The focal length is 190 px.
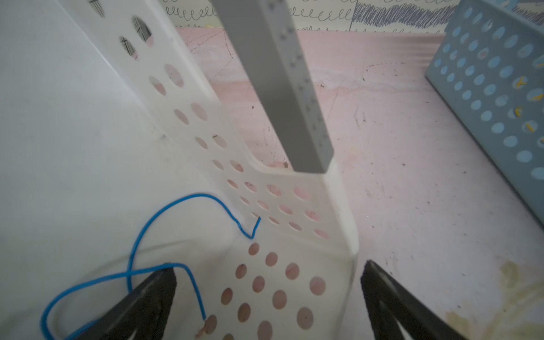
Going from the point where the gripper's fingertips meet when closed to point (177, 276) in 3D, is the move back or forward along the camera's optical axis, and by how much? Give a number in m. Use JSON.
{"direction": "forward", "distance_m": 0.029}

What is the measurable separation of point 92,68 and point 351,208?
0.607ft

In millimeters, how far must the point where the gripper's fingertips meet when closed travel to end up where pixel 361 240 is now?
80

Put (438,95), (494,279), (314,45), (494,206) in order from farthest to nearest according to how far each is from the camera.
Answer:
1. (314,45)
2. (438,95)
3. (494,206)
4. (494,279)

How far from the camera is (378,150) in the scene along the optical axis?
0.598ft

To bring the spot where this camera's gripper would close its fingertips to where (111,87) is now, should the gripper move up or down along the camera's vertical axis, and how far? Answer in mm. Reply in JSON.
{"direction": "up", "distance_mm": 91}

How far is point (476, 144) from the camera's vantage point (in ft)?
0.598

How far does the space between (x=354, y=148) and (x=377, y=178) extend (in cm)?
3.5

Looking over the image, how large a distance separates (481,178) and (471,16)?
144 mm

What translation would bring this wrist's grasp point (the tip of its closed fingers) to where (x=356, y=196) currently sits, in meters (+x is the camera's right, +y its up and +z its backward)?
(0.072, 0.027, -0.063)

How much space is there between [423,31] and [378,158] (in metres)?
0.335

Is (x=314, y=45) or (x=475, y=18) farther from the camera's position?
(x=314, y=45)

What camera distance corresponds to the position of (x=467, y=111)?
0.189 metres

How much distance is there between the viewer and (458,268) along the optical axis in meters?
0.127

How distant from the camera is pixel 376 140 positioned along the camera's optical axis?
190 mm

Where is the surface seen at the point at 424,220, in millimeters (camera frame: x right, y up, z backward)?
(119, -39, -145)

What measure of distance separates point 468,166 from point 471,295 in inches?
4.09

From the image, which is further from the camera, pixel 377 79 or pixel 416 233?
pixel 377 79

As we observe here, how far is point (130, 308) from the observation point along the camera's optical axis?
2.66 inches

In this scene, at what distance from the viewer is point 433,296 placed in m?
0.119

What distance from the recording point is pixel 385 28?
1.161 ft

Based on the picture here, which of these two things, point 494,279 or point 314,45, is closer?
point 494,279

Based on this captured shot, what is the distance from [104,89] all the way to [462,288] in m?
0.242

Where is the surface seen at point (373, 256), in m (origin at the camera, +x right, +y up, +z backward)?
(0.073, -0.059, -0.132)

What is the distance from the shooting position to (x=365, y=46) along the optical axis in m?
0.295

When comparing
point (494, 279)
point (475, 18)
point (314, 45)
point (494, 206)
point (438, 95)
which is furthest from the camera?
point (314, 45)

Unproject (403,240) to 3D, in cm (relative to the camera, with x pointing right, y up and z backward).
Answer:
(9.8, -5.1, -13.7)
